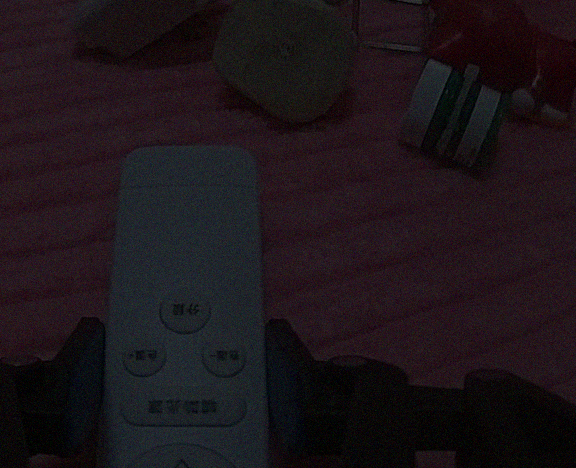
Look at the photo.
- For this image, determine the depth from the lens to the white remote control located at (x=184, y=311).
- 146 millimetres
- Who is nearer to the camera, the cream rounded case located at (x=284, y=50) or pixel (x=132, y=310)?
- Pixel (x=132, y=310)
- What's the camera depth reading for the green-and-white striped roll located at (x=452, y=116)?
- 212 millimetres
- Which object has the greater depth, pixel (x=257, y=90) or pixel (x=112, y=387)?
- Pixel (x=257, y=90)
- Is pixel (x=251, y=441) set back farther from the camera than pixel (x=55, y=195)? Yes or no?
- No
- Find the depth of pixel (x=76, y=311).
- 176 millimetres
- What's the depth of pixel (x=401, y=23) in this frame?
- 286 millimetres
